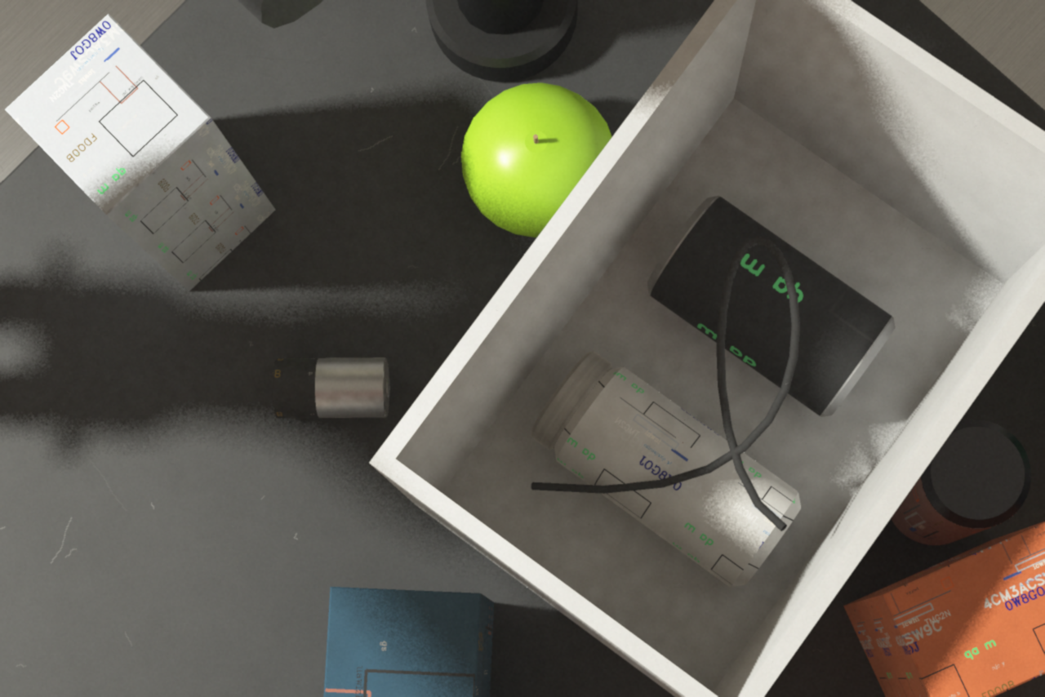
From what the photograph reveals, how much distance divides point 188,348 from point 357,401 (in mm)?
110

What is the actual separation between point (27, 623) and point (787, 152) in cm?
49.9

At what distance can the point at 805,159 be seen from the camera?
1.12 m

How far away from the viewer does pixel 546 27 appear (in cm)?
110.8

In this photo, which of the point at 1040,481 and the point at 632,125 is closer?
the point at 632,125

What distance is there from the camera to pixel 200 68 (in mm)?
1148

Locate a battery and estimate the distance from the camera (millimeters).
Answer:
(331, 388), 1082 millimeters

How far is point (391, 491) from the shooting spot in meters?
1.10

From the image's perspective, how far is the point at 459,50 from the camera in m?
1.11

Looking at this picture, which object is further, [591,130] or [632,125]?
[591,130]

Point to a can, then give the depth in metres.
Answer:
(967, 486), 0.959 metres

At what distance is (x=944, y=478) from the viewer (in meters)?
0.96

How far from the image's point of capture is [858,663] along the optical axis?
3.540ft

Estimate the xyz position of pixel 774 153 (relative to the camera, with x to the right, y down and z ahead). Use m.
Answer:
(0.142, -0.110, 1.124)

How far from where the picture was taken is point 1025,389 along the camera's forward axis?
109.9 centimetres

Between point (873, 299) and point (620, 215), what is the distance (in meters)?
0.17

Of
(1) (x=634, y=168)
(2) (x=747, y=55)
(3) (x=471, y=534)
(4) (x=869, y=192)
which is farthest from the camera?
(4) (x=869, y=192)

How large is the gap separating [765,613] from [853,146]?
0.842 ft

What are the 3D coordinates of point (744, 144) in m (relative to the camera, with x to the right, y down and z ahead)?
(0.125, -0.116, 1.125)
